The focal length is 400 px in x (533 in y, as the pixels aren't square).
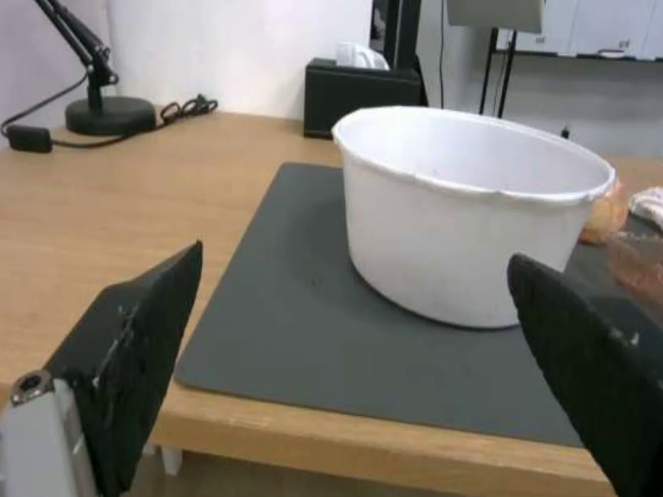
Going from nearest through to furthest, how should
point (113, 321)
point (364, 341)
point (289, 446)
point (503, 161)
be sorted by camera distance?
point (113, 321)
point (289, 446)
point (364, 341)
point (503, 161)

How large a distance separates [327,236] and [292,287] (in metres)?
0.09

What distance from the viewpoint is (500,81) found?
273.7 cm

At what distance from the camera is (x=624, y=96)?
2.71 meters

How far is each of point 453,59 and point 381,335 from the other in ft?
8.96

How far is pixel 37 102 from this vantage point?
83.8 centimetres

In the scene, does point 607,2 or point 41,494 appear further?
point 607,2

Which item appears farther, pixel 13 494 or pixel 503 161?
pixel 503 161

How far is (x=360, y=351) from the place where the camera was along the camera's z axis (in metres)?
0.30

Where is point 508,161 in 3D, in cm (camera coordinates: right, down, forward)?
(18.7, -6.9, 42.5)

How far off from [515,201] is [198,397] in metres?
0.23

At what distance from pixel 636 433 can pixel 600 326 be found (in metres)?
0.02

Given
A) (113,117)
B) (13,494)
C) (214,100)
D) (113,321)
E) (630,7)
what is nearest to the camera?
(13,494)

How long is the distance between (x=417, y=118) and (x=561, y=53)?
265.9 cm

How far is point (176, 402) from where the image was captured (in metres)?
0.25

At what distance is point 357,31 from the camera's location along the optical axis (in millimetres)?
789

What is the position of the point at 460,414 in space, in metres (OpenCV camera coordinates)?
(0.085, 0.082, 0.260)

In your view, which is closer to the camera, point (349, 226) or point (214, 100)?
point (349, 226)

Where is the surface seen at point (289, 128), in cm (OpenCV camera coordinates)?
(-8.2, -17.6, 77.9)

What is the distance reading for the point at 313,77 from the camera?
684mm

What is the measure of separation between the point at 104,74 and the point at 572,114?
2974 mm

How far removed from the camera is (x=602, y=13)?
249.8 cm

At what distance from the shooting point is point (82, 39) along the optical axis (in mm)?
650
